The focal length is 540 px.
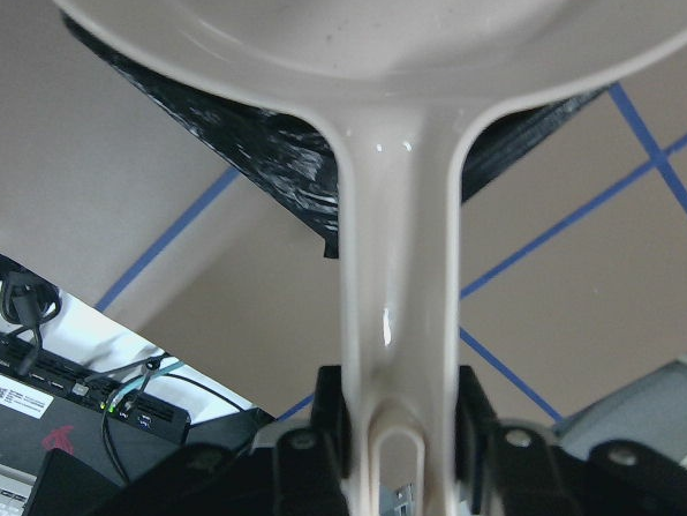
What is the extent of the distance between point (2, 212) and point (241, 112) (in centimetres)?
27.7

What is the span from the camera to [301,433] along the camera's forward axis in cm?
11.3

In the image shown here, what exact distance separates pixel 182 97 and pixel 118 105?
131 millimetres

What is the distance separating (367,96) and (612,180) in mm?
365

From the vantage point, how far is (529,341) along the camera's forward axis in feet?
1.808

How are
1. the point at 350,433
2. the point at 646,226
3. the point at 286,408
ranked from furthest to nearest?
the point at 286,408 → the point at 646,226 → the point at 350,433

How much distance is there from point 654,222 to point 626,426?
836 mm

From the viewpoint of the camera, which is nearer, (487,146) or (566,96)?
(566,96)

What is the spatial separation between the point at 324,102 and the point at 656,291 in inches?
19.13

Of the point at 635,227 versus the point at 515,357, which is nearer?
the point at 635,227

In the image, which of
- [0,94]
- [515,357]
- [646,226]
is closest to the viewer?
[0,94]

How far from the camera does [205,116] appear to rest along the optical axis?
1.035 ft

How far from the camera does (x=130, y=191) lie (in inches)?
17.85

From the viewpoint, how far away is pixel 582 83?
0.145m

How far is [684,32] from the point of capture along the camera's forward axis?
136 millimetres

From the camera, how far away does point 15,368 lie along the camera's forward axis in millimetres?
611

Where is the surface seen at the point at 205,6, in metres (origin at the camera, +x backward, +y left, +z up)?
(-0.184, 0.046, 0.085)

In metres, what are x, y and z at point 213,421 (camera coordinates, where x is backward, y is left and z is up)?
(-0.716, 0.171, -0.217)

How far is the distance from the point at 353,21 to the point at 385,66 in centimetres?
1.8

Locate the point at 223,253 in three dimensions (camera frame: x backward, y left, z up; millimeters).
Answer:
(-489, 108, 4)

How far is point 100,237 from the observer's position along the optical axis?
0.479 meters

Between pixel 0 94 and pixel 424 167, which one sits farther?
pixel 0 94

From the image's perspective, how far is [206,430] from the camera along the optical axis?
72.5 cm
